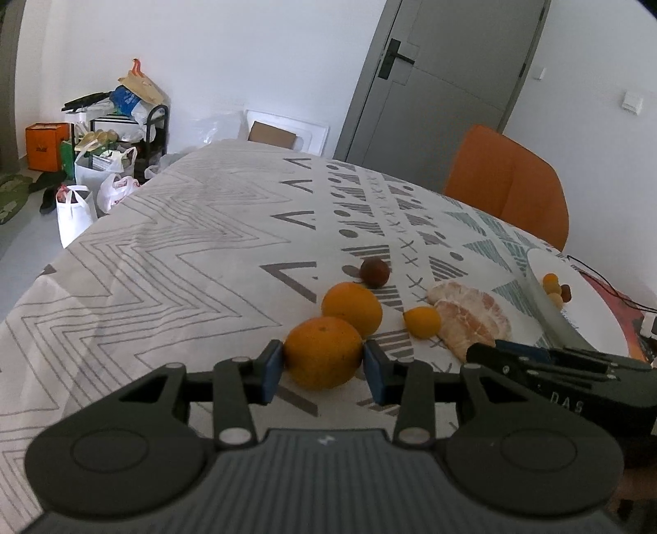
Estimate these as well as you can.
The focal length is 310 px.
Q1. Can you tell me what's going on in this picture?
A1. A black gripper is reaching over a table with a patterned cloth, where several fruits are laid out near a white plate, with a chair, a door and a pile of bags in the background.

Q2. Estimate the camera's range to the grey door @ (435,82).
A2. 1328 millimeters

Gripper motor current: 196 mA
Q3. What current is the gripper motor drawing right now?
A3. The gripper motor is drawing 196 mA.

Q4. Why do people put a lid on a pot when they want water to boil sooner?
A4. A lid traps heat and steam, so the water warms up faster.

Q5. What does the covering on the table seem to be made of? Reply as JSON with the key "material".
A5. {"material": "fabric"}

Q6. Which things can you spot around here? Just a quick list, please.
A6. Fruit, plate, tablecloth, chair, door, bags, gripper

